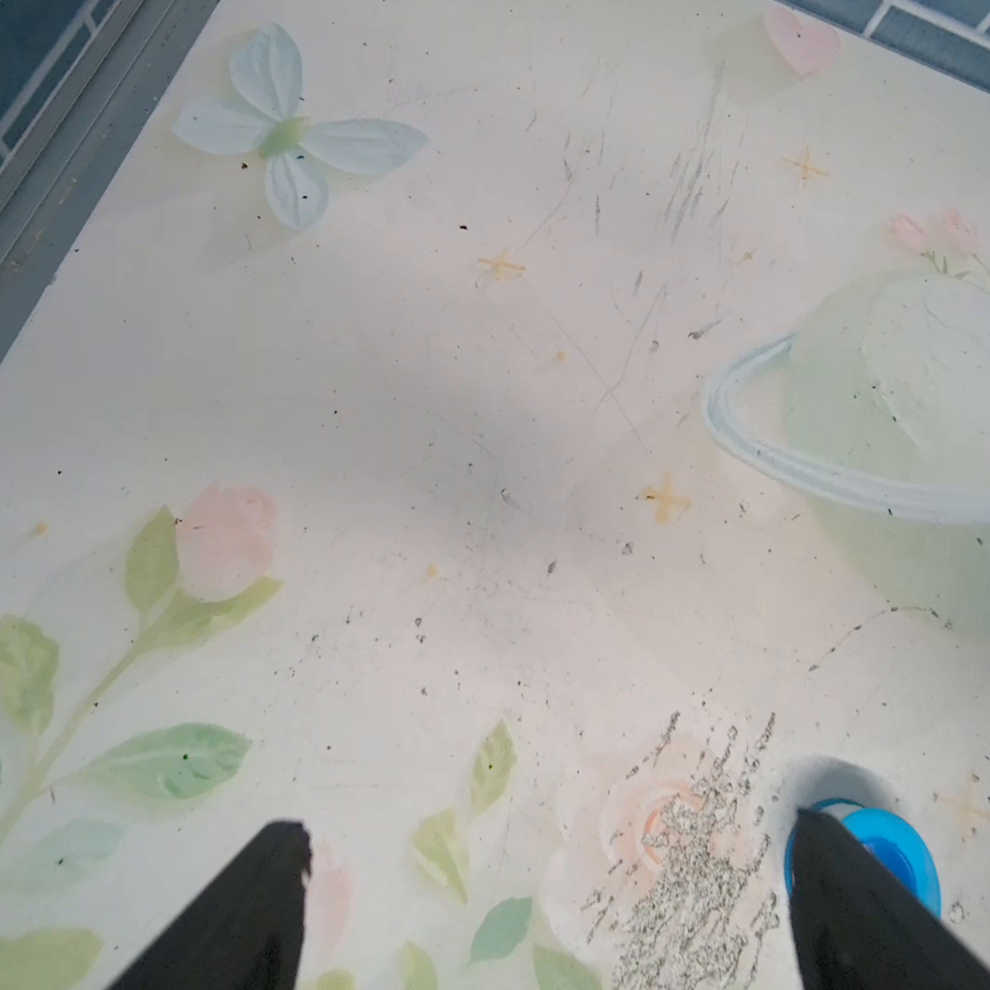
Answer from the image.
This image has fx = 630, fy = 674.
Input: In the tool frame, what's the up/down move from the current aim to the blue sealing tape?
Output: Down 14.9 centimeters
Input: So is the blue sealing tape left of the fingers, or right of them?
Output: Right
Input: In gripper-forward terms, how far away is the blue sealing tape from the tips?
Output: ~9.9 centimeters
